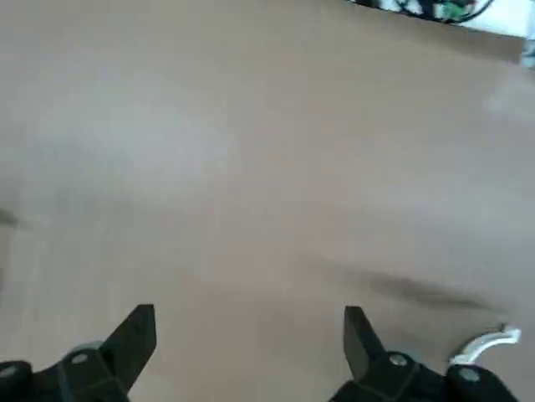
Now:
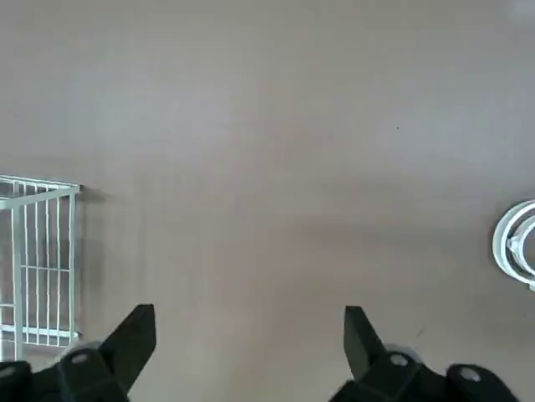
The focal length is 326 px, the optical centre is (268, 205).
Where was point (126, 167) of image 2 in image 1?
[52, 192]
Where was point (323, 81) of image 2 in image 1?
[273, 138]
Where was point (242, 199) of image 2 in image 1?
[167, 249]
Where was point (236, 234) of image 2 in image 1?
[154, 286]
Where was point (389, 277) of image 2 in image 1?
[317, 367]
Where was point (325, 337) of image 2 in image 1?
out of view
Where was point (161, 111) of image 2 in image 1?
[98, 141]
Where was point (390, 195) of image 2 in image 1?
[331, 275]
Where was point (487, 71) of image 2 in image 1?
[456, 158]
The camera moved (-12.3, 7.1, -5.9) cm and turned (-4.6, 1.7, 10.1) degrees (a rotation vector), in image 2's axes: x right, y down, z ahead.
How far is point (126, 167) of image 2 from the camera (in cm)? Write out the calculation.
Match in image 1: (52, 192)
Lens distortion: small
Corrected for the turn = (52, 192) rotated by (4.6, -1.7, -10.1) degrees = (36, 205)
Shift in x = 36 - 126 = -90 px
Pixels from centre = 36 - 268 = -232 px
Depth = (focal length · move right - pixels from centre · move ahead) / shift = (326 · (-12.3) - (-232) · (-5.9)) / (-90) = (-4009.8 - 1368.8) / (-90) = -5378.6 / (-90) = 59.8 cm
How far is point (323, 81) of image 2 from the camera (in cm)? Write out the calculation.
Match in image 1: (273, 138)
Lens distortion: small
Corrected for the turn = (273, 138) rotated by (4.6, -1.7, -10.1) degrees = (249, 111)
Shift in x = 249 - 323 = -74 px
Pixels from centre = 249 - 268 = -19 px
Depth = (focal length · move right - pixels from centre · move ahead) / shift = (326 · (-12.3) - (-19) · (-5.9)) / (-74) = (-4009.8 - 112.1) / (-74) = -4121.9 / (-74) = 55.7 cm
